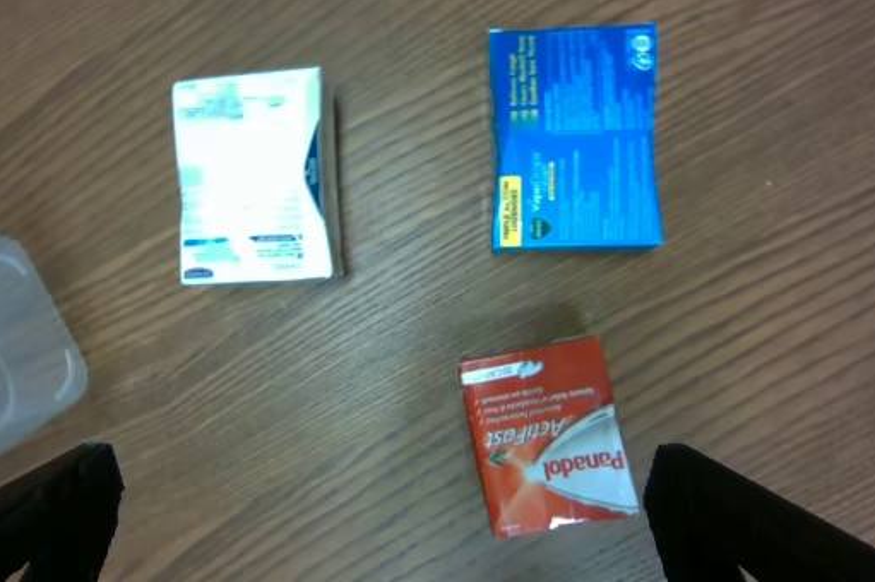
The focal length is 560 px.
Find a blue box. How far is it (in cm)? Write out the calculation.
Position in the image: (572, 74)
Edge pixels: (573, 27), (577, 246)
Apparent size = sqrt((577 - 573)^2 + (246 - 27)^2) = 219 px
Real size ≈ 11.1 cm
Distance from the camera = focal length * real size / apparent size = 560 * 11.1 / 219 = 28.4 cm
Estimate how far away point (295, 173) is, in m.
0.29
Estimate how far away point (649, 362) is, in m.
0.29
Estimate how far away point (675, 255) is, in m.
0.29
